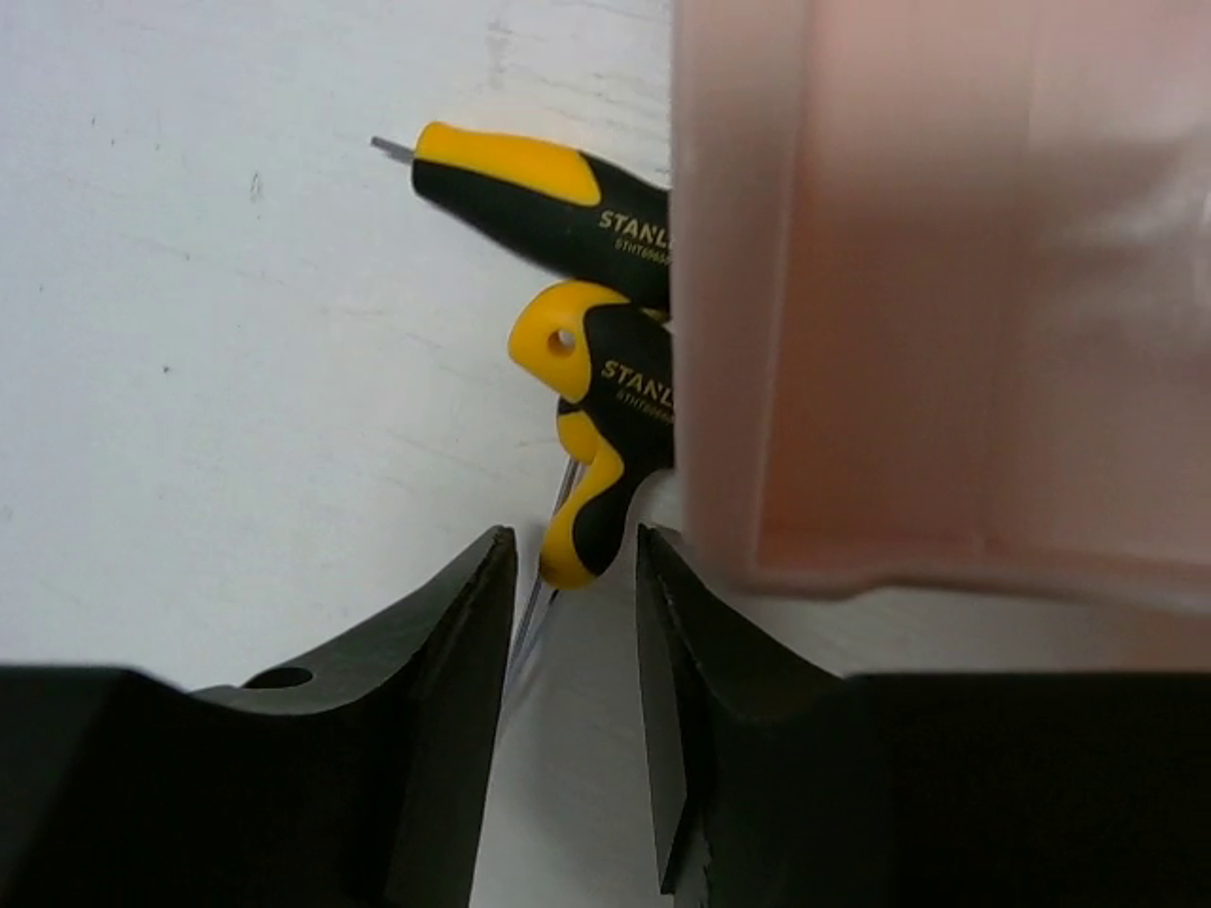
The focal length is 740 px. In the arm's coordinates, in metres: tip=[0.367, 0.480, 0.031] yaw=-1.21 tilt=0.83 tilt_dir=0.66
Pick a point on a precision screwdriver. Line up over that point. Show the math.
Precision screwdriver: at (578, 216)
Spot straight below the gripper: (574, 547)
Error right in the image: about 0.005 m
Error up in the image: about 0.062 m
Image right, in the arm's axes = (cos(yaw), sin(yaw)) = (cos(-1.21), sin(-1.21)) = (0.353, -0.936)
Image up, in the arm's axes = (-sin(yaw), cos(yaw)) = (0.936, 0.353)
Move = error right * image right + error up * image up = 0.005 * (0.353, -0.936) + 0.062 * (0.936, 0.353) = (0.060, 0.017) m
Target = tip + move = (0.367, 0.480) + (0.060, 0.017) = (0.427, 0.497) m
Length of the move = sqrt(0.060^2 + 0.017^2) = 0.062 m
Lined up before moving (within 0.02 m)? 0.062 >= 0.02, so no
